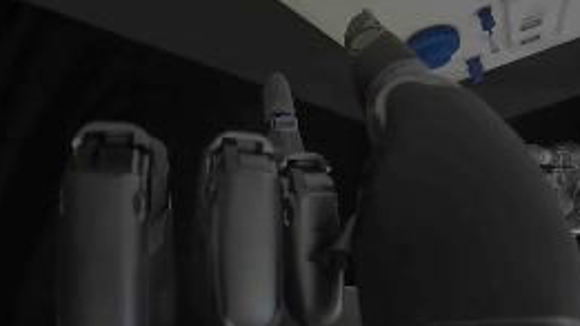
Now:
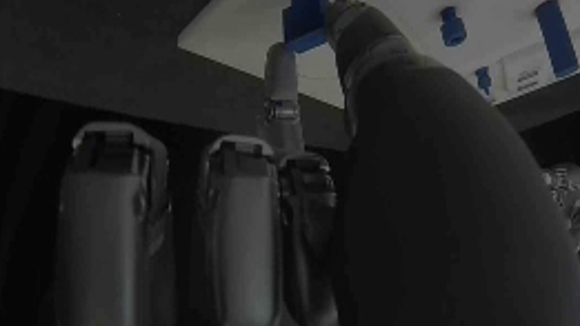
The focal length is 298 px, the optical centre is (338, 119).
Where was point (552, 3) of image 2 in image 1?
out of view
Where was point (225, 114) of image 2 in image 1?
[223, 36]
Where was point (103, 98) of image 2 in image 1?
[94, 8]
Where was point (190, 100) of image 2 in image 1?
[183, 15]
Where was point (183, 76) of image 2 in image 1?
out of view
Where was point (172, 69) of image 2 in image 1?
out of view
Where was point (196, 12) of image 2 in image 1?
out of view
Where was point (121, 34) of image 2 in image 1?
out of view
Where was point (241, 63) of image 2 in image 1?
out of view
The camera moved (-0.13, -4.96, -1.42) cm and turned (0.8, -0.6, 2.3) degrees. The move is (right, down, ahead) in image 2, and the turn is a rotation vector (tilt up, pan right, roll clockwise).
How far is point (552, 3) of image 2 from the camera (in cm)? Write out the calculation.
Match in image 1: out of view, so can't triangulate
Depth by eye ≈ 15.1 cm
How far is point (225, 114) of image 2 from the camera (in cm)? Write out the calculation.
Match in image 1: (223, 36)
Lens distortion: too large to triangulate
Depth by eye ≈ 28.2 cm
